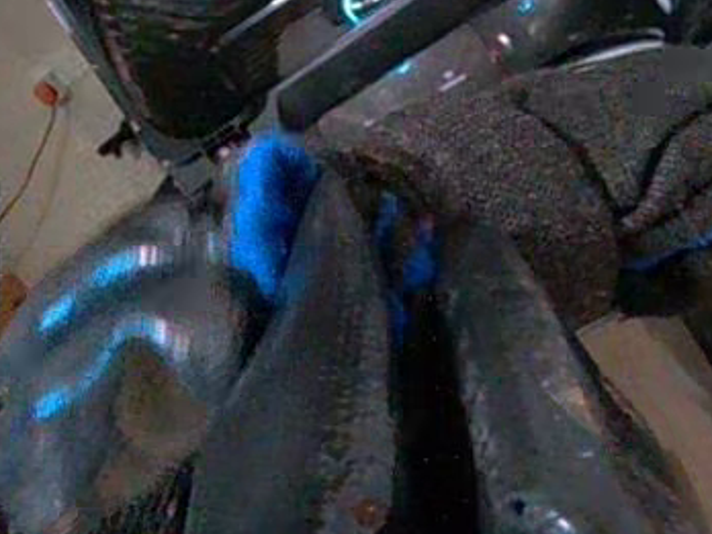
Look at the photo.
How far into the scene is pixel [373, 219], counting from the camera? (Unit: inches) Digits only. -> 3.8
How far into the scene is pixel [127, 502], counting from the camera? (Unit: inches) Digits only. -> 3.4
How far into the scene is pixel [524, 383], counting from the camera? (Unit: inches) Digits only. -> 2.6
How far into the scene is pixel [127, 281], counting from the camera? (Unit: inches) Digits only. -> 3.8
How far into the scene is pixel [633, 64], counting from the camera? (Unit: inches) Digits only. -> 4.7
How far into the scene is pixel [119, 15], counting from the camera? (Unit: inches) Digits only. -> 30.1
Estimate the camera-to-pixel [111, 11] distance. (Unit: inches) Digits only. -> 30.2
